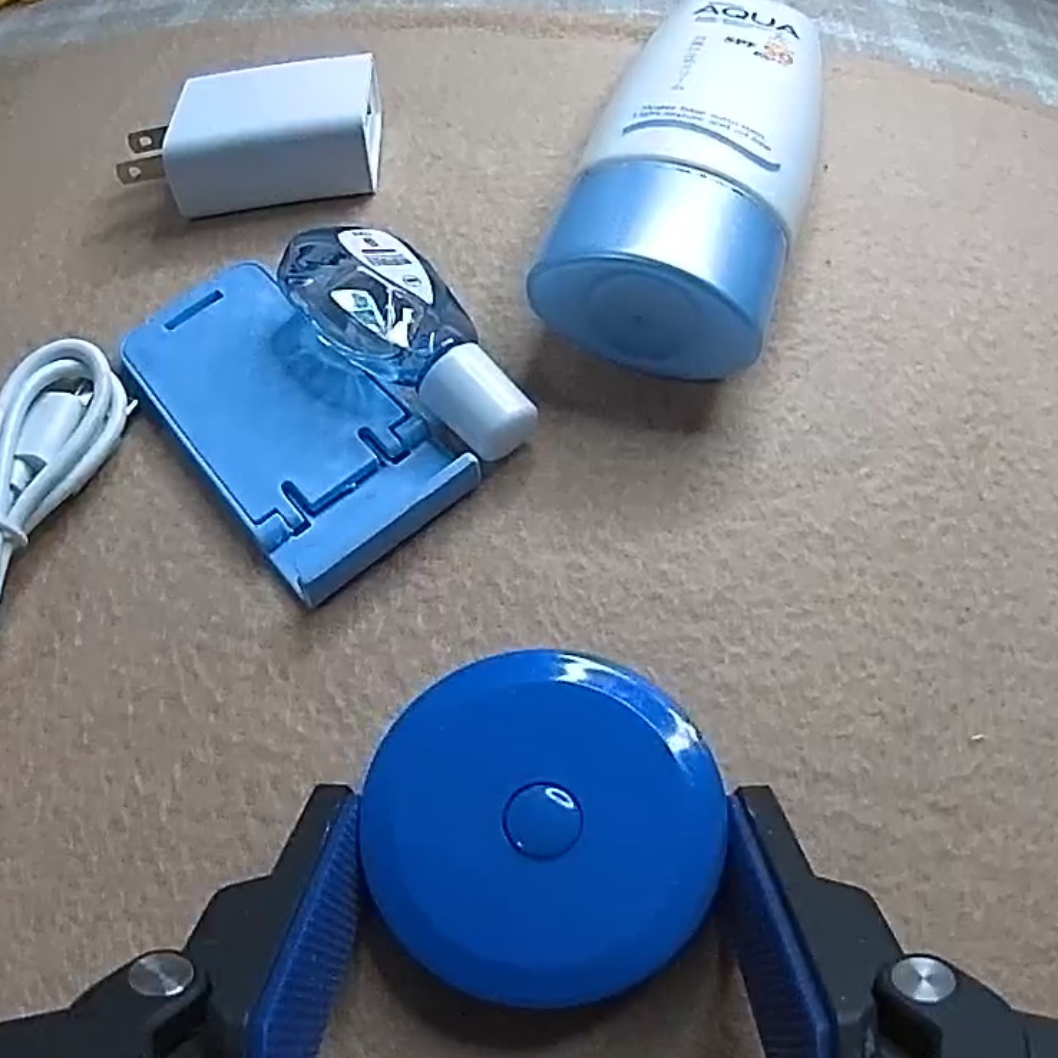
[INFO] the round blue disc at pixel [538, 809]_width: 48 millimeters.
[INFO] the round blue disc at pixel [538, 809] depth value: 111 millimeters.
